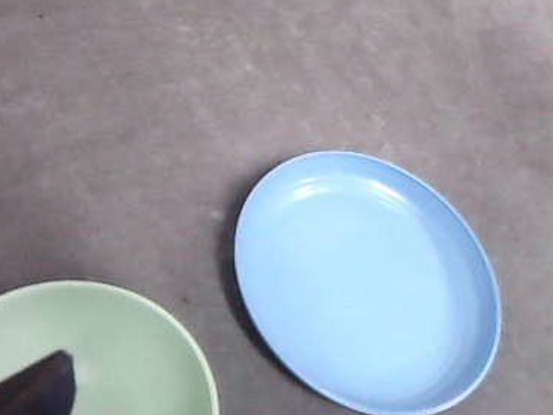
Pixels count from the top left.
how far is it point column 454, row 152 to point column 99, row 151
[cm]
~30.7cm
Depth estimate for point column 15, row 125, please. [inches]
~18.1in
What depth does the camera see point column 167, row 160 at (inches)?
~19.2in
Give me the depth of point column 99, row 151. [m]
~0.472m
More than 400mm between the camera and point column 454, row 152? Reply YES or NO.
YES
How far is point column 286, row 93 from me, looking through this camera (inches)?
~22.3in
